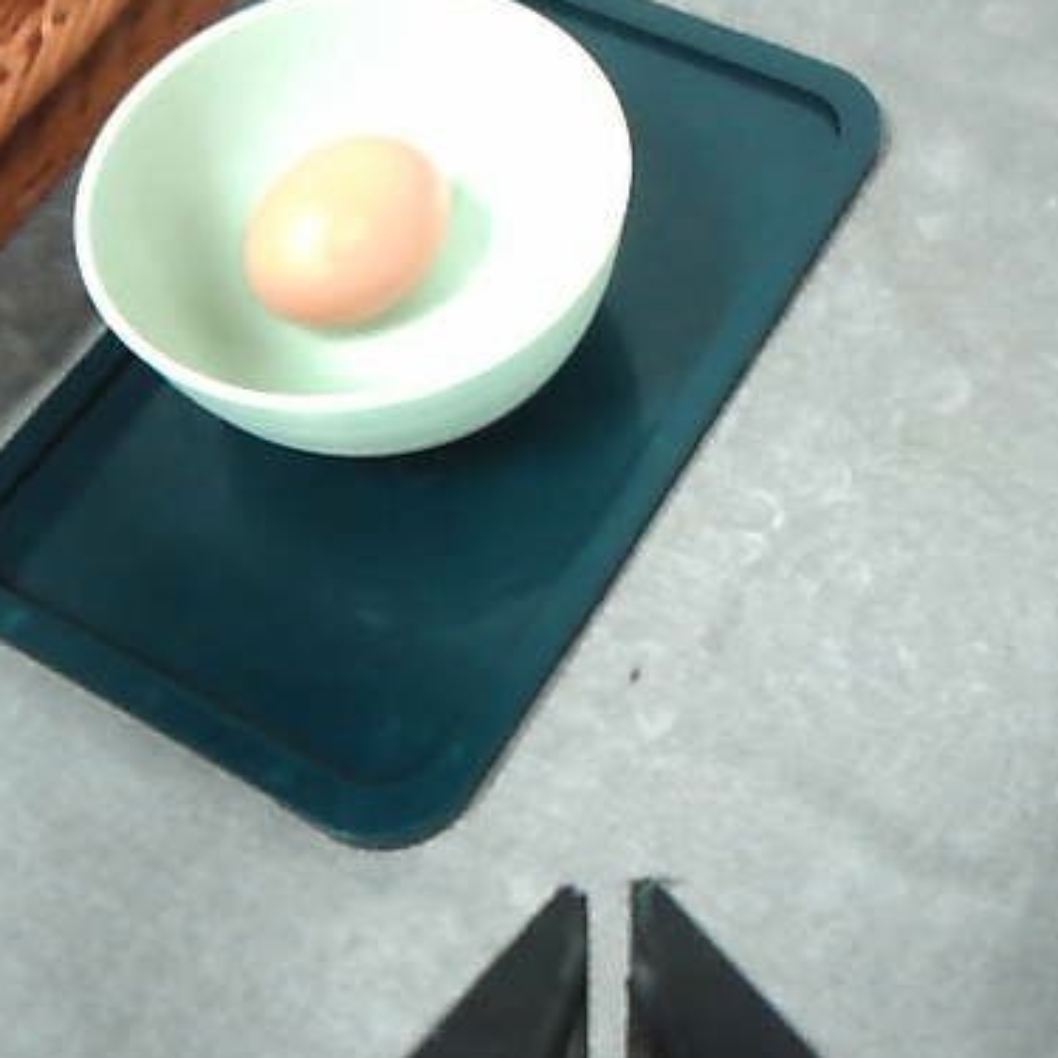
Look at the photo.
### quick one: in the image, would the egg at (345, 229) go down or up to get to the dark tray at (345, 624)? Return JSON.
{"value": "down"}

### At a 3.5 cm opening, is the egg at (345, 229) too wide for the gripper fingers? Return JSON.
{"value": true}

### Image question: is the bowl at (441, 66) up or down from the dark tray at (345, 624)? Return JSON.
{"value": "up"}

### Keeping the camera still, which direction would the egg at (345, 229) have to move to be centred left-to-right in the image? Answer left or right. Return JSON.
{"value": "right"}

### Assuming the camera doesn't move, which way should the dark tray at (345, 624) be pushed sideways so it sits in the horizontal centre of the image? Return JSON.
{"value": "right"}

